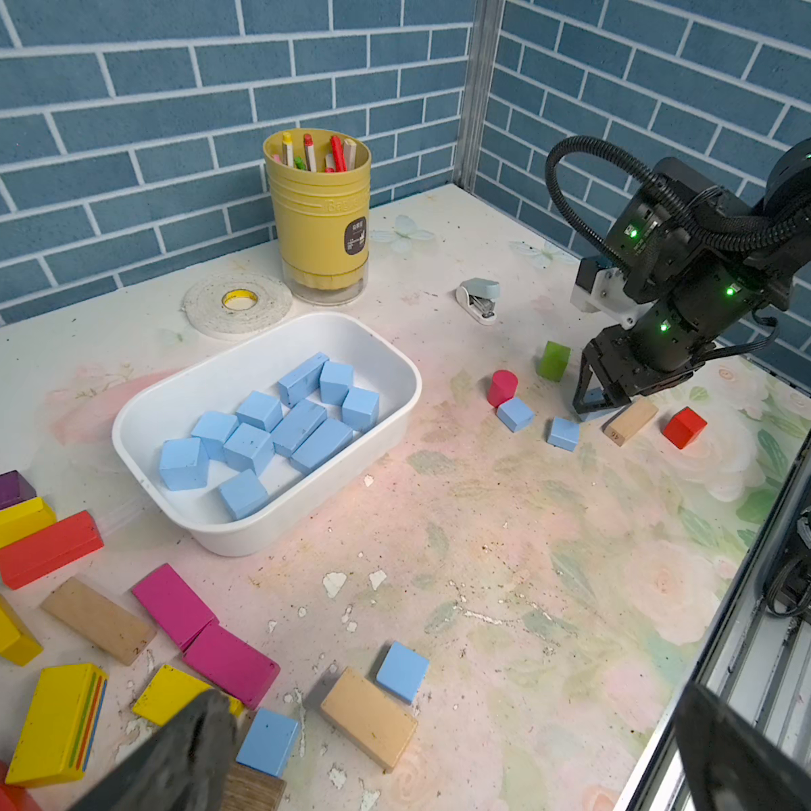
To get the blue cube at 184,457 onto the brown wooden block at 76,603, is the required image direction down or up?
down
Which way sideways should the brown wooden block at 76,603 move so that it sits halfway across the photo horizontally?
right
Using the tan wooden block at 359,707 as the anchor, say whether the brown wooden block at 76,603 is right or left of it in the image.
left
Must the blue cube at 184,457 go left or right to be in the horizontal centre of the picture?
right
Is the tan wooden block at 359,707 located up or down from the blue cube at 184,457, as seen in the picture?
down
